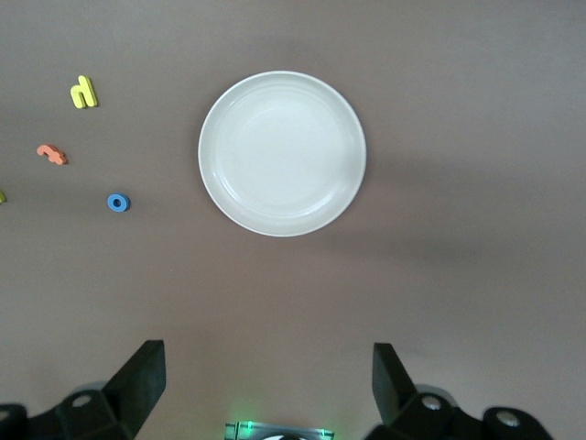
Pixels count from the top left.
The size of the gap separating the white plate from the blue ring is 112 mm.
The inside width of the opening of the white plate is 186 mm.
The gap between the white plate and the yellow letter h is 128 mm.
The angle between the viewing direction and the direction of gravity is 22°.
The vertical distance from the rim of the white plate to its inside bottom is 18 mm.
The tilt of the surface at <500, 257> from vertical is 90°.
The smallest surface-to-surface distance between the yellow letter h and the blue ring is 107 mm.
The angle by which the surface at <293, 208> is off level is 8°.
